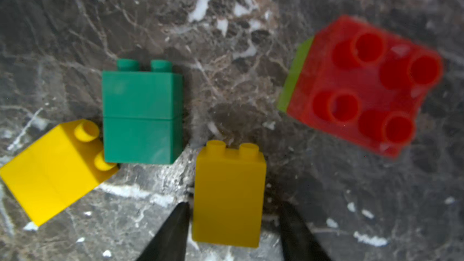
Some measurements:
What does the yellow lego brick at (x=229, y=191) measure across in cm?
about 3.1 centimeters

